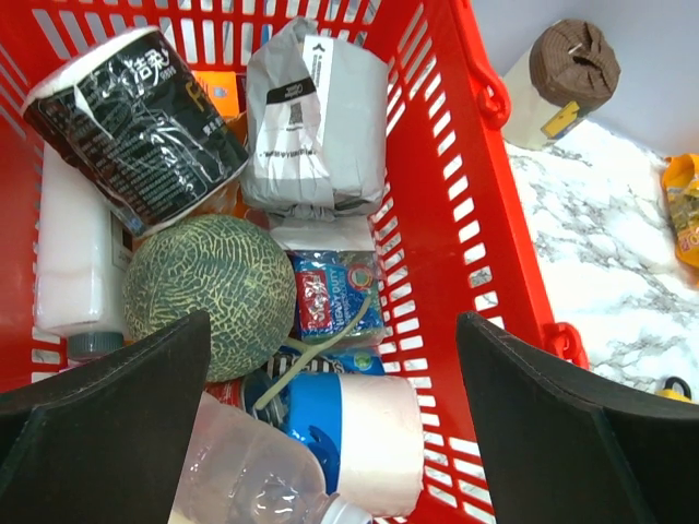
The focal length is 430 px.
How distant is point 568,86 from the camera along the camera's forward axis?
0.483 metres

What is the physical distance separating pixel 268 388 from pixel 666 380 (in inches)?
19.69

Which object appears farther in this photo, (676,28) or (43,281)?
(676,28)

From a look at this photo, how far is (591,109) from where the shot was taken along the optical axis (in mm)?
508

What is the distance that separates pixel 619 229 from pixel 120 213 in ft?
1.991

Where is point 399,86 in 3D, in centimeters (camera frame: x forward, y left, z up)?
(34.3, -3.8, 14.5)

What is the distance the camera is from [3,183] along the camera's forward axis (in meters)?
0.265

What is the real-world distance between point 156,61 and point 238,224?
0.110 meters

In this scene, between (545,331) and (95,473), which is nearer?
(95,473)

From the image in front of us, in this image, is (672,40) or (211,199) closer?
(211,199)

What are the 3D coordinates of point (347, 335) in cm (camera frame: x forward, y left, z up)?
(37.0, 0.4, -5.9)

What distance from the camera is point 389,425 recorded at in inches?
12.61

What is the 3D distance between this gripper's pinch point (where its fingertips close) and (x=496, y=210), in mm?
151

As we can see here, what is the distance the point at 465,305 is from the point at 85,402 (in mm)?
245

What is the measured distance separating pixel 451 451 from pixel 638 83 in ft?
1.823

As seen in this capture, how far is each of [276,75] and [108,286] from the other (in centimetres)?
18.8

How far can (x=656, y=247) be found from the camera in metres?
0.596

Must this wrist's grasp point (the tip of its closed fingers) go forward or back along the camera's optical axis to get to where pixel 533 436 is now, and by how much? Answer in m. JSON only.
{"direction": "back", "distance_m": 0.062}

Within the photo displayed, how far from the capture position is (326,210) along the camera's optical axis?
0.352 m

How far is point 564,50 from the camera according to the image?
494mm

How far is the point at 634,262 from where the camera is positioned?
0.577 metres

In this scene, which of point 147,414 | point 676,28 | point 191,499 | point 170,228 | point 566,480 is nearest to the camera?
point 566,480

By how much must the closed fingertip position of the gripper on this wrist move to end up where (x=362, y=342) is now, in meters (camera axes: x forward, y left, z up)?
(0.241, -0.015, -0.050)

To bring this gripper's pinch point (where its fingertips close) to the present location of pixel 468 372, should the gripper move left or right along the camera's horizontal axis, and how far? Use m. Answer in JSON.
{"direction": "right", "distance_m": 0.043}

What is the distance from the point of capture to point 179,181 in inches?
10.75

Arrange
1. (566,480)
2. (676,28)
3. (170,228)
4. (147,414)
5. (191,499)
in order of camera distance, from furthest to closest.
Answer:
1. (676,28)
2. (170,228)
3. (191,499)
4. (147,414)
5. (566,480)

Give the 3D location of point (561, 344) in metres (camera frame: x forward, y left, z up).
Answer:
(0.224, -0.110, -0.041)
